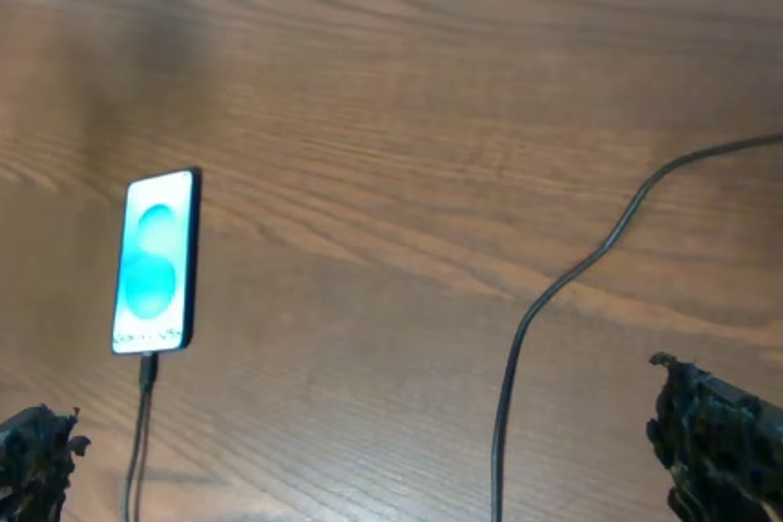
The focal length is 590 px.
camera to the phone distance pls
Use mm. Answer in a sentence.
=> It's 521 mm away.
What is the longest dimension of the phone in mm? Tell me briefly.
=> Around 154 mm, longest side.
